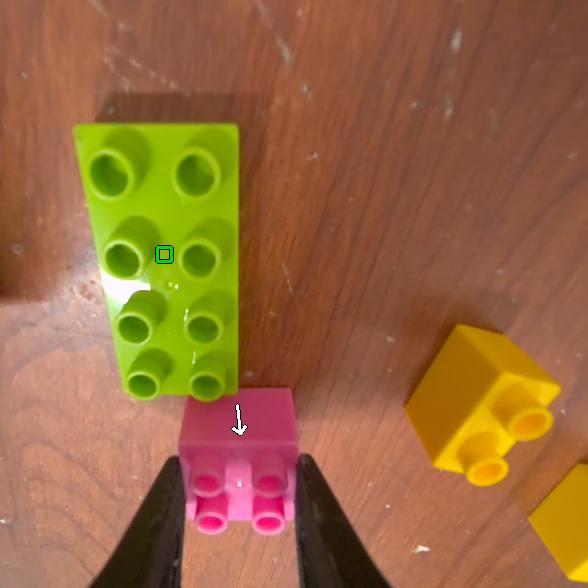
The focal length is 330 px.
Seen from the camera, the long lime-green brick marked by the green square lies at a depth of 7.0 cm.
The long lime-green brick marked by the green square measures 2.8 cm across.
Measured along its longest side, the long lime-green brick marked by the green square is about 5.7 cm.
